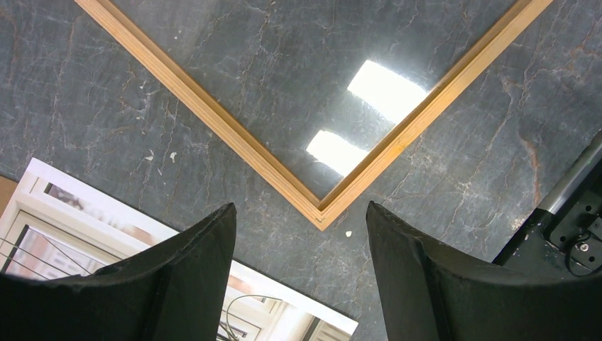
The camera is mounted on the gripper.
depth to the spot at pixel 529,263 = 13.2 in
the spot at pixel 423,68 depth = 12.1 in
line length the spot at pixel 25,17 to the spot at pixel 423,68 = 15.6 in
